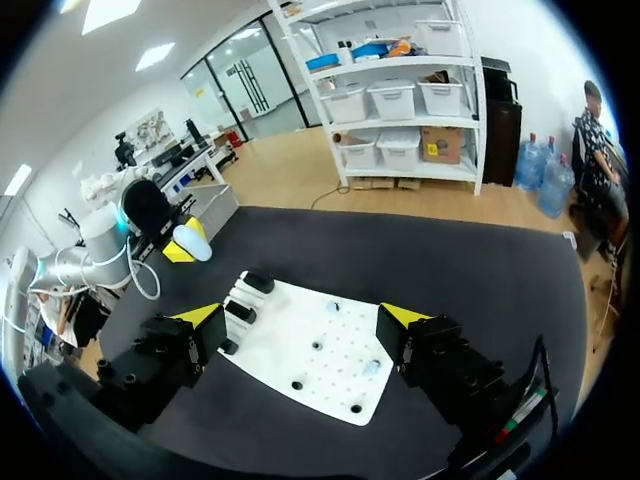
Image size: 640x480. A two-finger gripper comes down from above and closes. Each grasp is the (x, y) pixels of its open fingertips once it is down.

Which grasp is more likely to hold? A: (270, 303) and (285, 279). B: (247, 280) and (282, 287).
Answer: B

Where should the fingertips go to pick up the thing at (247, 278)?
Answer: [[255, 297], [268, 274]]

